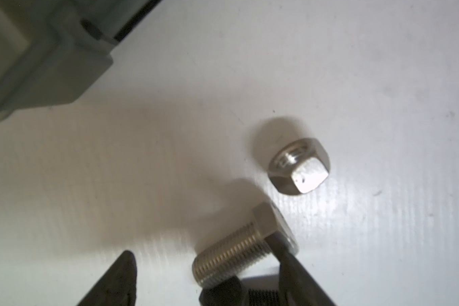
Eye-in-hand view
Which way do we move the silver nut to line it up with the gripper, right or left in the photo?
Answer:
Left.
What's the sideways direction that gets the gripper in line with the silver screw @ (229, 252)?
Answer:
Right.
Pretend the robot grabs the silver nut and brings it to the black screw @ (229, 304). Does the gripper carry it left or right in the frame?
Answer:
Left.
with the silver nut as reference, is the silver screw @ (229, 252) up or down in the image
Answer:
Down.
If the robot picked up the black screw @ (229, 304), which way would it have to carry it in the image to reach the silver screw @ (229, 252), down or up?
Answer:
Up.
